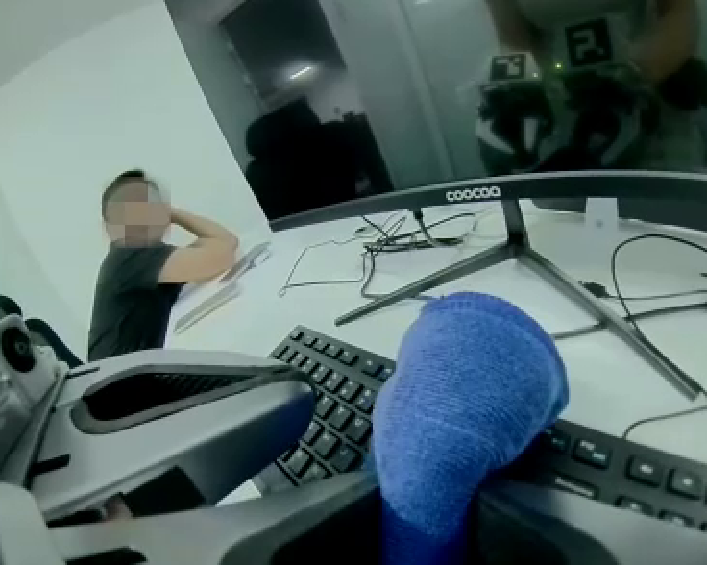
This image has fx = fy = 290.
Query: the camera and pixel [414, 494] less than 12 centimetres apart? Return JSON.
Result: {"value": true}
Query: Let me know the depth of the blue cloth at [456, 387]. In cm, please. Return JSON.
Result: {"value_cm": 8.4}
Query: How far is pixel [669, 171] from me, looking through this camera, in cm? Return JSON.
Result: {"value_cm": 10.3}
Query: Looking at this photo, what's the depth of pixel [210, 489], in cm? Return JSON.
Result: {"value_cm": 7.6}
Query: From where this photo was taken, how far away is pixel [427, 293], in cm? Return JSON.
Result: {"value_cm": 29.9}
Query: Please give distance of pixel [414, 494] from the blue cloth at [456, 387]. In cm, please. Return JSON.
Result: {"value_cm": 3.6}
